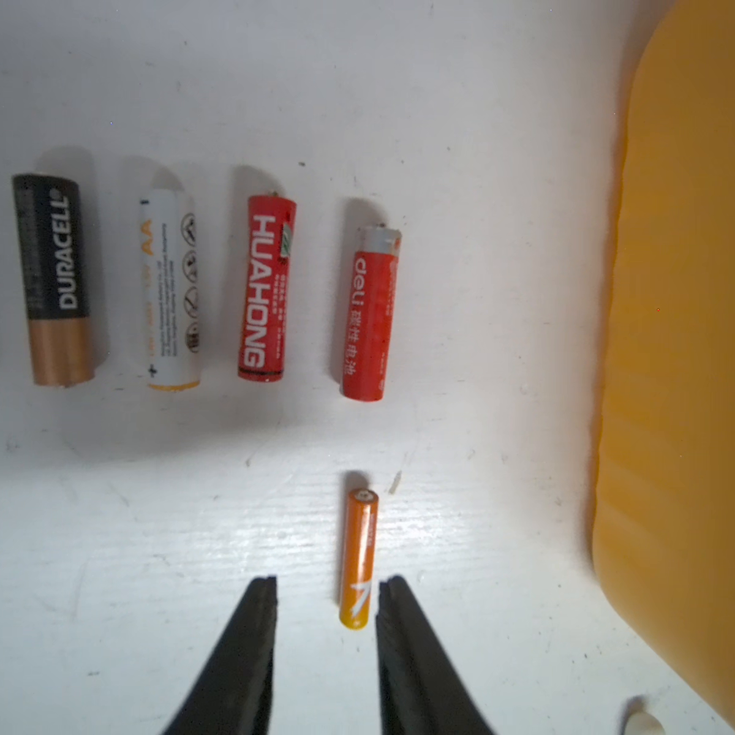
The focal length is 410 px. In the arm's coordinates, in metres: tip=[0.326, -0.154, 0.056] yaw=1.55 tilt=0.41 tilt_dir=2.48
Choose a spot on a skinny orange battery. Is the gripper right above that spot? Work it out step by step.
Skinny orange battery: at (357, 560)
Going straight down, the gripper lands at: (299, 505)
Error right in the picture ≈ 0.017 m
Error up in the picture ≈ -0.017 m
Picture right, in the arm's axes = (cos(yaw), sin(yaw)) = (cos(1.55), sin(1.55)) = (0.021, 1.000)
Picture up, in the arm's axes = (-sin(yaw), cos(yaw)) = (-1.000, 0.021)
Move = error right * picture right + error up * picture up = 0.017 * (0.021, 1.000) + (-0.017) * (-1.000, 0.021) = (0.017, 0.017) m
Target = tip + move = (0.326, -0.154) + (0.017, 0.017) = (0.343, -0.137) m
Distance to move = sqrt(0.017^2 + 0.017^2) = 0.024 m
Lined up (within 0.02 m)? 0.024 >= 0.02, so no
